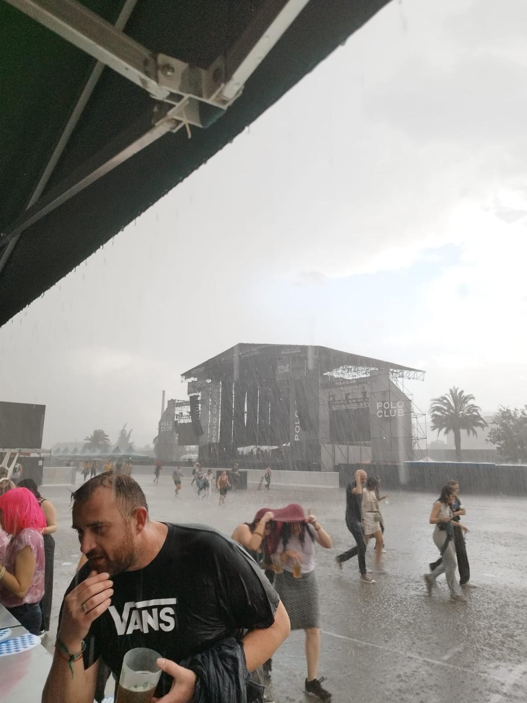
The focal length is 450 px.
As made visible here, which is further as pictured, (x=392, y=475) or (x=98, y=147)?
(x=392, y=475)

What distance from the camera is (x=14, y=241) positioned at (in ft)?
8.59

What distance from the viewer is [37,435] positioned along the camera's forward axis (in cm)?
1703

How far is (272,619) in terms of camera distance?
125 centimetres

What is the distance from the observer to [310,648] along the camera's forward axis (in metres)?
3.15

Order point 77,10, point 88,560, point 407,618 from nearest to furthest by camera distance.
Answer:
1. point 77,10
2. point 88,560
3. point 407,618

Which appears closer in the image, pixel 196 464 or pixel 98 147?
pixel 98 147

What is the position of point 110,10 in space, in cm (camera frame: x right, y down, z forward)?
(-48, -106, 139)

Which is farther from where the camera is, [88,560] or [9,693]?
[9,693]

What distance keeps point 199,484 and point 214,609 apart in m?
18.5

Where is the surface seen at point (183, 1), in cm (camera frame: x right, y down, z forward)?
(-21, -93, 118)

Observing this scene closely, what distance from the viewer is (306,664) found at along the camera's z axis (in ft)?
11.8

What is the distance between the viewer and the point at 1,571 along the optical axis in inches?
99.2

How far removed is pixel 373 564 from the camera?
281 inches

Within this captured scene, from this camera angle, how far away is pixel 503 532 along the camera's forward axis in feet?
34.7

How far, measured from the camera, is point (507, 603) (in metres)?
5.39

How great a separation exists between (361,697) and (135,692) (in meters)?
2.75

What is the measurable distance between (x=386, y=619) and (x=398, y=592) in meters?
1.18

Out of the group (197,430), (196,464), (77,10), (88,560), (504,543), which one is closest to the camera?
(77,10)

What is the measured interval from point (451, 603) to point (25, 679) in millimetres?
4988

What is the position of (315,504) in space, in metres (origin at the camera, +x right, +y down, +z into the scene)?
(1.91, 5.54, 16.22)

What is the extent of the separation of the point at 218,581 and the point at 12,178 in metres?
2.21

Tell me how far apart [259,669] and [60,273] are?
2.57 metres
